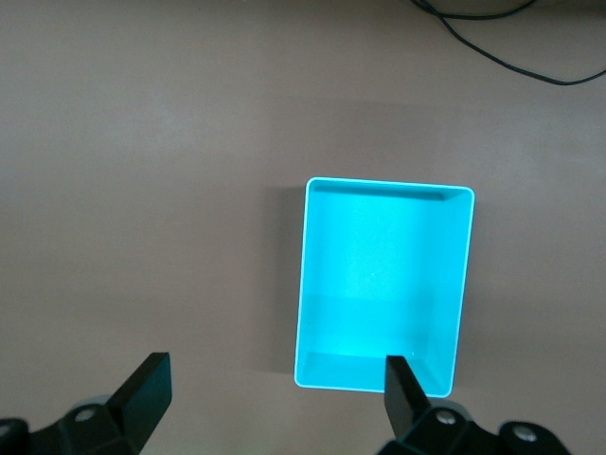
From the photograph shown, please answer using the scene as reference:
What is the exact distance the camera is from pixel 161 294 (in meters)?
0.653

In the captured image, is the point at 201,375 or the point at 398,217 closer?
the point at 398,217

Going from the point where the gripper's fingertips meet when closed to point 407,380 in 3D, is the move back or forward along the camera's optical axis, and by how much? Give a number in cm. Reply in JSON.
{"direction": "back", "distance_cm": 3.9}

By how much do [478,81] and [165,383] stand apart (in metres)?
0.643

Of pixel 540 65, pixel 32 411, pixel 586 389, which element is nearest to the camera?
pixel 540 65

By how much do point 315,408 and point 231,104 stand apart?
1.824 ft

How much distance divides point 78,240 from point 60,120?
20.9 cm

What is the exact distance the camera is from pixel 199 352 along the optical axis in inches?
26.05

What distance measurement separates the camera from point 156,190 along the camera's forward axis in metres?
0.635

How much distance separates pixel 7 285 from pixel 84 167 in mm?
265

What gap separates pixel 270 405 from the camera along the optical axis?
0.667 metres

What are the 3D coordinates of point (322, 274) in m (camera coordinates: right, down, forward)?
(0.030, 0.079, 0.640)

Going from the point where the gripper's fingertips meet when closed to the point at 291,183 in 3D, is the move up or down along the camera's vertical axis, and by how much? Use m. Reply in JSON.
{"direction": "up", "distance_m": 0.137}

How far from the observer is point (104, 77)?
24.38 inches

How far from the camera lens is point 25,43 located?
618mm

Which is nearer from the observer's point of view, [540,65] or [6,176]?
[540,65]

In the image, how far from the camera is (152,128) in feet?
2.050

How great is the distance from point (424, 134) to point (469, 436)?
0.576m

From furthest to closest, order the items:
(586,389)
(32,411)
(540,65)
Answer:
1. (32,411)
2. (586,389)
3. (540,65)

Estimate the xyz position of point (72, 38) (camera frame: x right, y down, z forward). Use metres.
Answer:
(-0.394, -0.323, 0.615)

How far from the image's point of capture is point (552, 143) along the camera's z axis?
603mm

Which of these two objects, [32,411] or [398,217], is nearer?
[398,217]

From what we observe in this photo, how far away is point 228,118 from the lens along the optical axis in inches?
24.35

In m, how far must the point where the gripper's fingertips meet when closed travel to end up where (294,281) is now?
0.479

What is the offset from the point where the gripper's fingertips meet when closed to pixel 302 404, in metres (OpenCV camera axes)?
(0.006, 0.259, 0.500)

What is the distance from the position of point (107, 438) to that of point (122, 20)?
70.2 cm

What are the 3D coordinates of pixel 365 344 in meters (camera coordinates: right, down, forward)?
(0.106, 0.205, 0.649)
